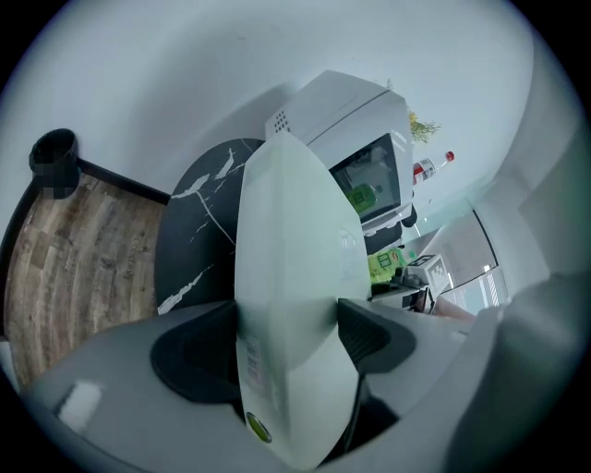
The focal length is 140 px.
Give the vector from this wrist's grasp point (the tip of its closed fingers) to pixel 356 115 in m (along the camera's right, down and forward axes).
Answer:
(0.074, -0.209, 0.030)

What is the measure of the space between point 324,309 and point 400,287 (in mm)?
228

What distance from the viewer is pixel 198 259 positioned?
0.115m

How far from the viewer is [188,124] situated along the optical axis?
34.0cm

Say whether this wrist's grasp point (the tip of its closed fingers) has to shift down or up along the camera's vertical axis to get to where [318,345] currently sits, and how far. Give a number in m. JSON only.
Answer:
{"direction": "down", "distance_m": 0.019}

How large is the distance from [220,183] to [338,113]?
0.198m

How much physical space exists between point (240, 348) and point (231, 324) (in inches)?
0.78

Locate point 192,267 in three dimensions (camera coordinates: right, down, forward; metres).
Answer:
(-0.093, 0.030, 0.109)

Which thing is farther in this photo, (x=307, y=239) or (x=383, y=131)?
(x=383, y=131)

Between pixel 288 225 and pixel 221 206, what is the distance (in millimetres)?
120

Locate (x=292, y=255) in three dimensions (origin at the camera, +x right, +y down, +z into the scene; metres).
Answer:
(-0.001, 0.011, 0.076)

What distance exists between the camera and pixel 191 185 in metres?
0.136

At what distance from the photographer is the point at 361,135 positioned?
158 millimetres

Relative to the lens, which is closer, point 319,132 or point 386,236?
point 319,132

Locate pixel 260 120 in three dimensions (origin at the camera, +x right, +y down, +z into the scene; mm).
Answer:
(-114, -392, 391)

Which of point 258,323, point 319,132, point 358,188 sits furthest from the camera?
point 358,188

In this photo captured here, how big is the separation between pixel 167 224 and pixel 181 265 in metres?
0.042

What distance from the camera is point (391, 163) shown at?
0.205m

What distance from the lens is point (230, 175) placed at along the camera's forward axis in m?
0.187

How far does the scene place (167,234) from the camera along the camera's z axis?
10.1cm

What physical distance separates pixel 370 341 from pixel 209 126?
0.630m

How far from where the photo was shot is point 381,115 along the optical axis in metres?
0.130

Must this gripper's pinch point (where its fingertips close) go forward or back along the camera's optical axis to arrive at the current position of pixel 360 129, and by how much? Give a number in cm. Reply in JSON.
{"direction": "forward", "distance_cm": 4.0}

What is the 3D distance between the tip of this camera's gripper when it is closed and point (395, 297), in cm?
17.7

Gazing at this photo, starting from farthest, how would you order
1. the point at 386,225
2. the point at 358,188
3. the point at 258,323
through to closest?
the point at 386,225 → the point at 358,188 → the point at 258,323

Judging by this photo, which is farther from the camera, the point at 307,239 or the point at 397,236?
the point at 397,236

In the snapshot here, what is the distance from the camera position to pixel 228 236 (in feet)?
0.488
